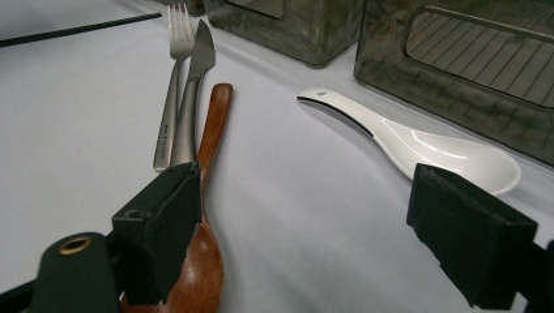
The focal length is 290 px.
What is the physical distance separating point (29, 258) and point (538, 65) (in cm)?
26.4

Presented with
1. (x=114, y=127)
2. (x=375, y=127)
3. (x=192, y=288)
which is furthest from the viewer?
(x=114, y=127)

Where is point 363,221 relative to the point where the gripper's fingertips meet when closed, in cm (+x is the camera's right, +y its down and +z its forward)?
(3.4, 2.5, 2.8)

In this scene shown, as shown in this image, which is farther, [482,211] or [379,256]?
[379,256]

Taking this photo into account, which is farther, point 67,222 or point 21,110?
point 21,110

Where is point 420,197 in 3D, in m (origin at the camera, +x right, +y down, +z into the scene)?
(0.044, 0.013, 0.087)

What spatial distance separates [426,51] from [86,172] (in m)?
0.218

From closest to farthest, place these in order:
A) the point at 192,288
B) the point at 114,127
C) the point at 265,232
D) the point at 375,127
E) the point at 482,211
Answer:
the point at 482,211 → the point at 192,288 → the point at 265,232 → the point at 375,127 → the point at 114,127

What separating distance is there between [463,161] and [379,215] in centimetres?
5.1

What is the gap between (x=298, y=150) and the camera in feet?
0.570

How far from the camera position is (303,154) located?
171 mm

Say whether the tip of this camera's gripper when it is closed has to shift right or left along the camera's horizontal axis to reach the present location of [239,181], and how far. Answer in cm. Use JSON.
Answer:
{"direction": "left", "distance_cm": 3.0}

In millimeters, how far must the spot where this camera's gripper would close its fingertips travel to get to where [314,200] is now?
43

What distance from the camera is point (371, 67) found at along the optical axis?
0.630 feet

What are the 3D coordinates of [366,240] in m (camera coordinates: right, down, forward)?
(0.042, 0.040, 0.134)

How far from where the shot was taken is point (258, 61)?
0.794ft

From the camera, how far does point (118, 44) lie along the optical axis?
0.955 feet

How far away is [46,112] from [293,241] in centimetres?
22.6

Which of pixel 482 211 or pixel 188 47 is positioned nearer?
pixel 482 211

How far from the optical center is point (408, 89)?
0.599ft

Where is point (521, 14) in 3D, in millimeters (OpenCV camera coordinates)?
(106, -61, 122)

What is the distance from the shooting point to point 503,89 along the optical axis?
14.4 centimetres

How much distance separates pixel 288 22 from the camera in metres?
0.217

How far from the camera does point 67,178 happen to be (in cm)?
17.8

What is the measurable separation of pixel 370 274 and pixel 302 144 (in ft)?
0.275

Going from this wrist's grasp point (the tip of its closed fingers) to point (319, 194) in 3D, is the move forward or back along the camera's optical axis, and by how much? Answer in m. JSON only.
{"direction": "forward", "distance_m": 0.040}

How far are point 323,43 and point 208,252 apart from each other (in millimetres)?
169
